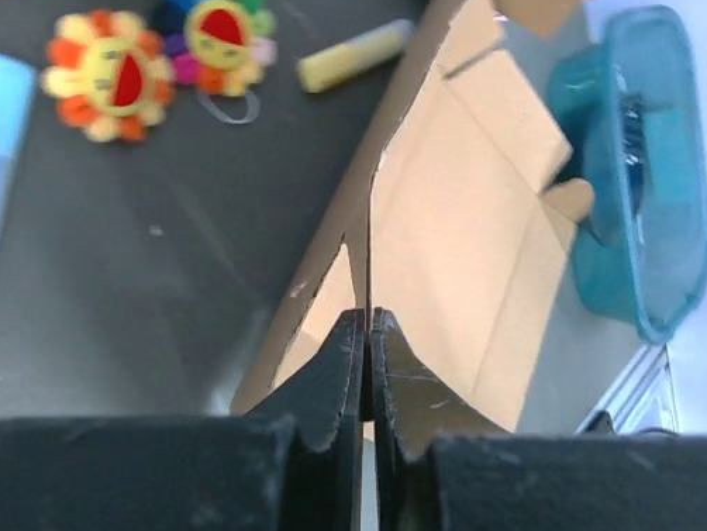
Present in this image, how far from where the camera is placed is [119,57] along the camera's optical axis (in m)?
0.280

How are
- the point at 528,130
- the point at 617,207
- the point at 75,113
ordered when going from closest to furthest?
1. the point at 75,113
2. the point at 528,130
3. the point at 617,207

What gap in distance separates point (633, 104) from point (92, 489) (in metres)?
0.771

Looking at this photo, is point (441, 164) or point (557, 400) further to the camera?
point (557, 400)

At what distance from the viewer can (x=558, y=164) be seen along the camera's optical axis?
56.3cm

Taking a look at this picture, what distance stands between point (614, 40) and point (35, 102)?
50.0 cm

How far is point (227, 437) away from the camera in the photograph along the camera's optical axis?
0.034 m

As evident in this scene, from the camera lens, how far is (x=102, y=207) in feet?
0.978

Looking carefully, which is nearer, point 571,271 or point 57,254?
point 57,254

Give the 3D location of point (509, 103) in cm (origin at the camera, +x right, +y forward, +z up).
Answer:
(14.3, 49.9, 14.9)

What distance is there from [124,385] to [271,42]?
0.761 ft

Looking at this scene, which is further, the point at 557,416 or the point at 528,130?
the point at 557,416

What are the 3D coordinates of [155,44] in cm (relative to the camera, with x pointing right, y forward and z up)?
(-10.7, 29.6, 12.0)

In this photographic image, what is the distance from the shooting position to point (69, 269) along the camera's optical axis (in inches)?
11.37

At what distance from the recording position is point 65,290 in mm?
288

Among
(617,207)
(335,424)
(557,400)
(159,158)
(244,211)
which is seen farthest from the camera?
(557,400)

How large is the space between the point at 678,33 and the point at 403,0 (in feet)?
1.287

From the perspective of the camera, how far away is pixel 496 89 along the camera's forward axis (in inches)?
19.12

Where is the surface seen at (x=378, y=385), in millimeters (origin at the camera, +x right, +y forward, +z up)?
(4, 97, -21)

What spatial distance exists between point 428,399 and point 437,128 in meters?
0.398

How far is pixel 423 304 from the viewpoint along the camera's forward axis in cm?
46.0

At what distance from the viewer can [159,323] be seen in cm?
32.1

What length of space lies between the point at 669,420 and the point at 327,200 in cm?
74.3
